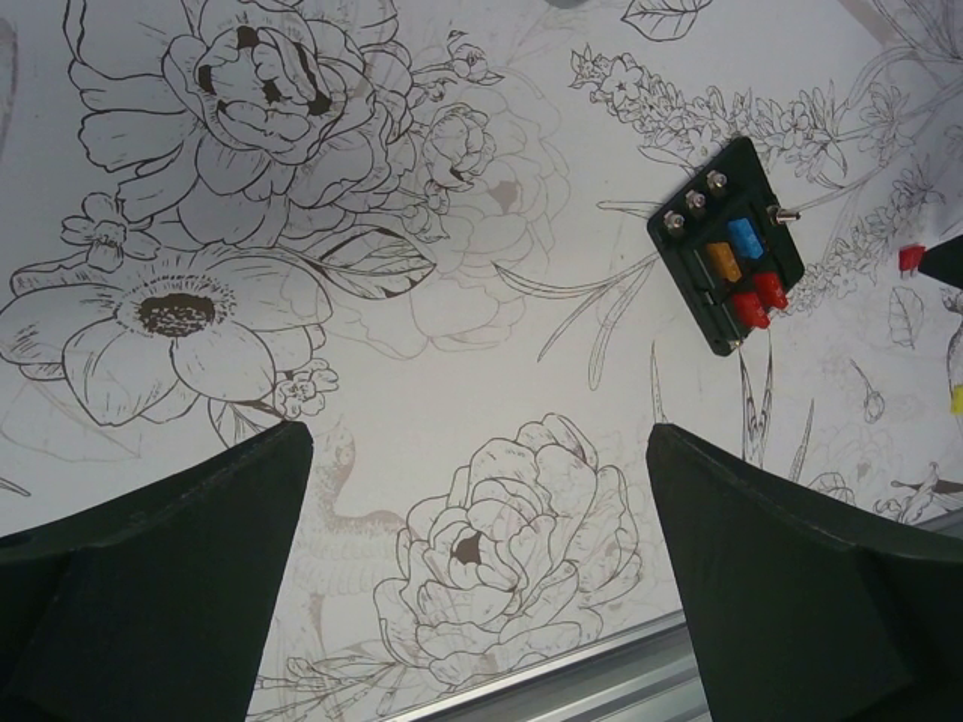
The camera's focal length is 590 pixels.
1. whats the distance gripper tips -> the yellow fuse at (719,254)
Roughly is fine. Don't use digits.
one hundred sixty-five millimetres
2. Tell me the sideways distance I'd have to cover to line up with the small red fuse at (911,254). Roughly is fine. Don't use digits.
two hundred sixty-eight millimetres to the right
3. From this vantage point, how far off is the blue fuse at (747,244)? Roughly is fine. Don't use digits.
two hundred sixty millimetres
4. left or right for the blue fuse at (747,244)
right
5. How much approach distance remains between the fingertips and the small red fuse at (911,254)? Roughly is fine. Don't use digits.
one hundred ninety-six millimetres
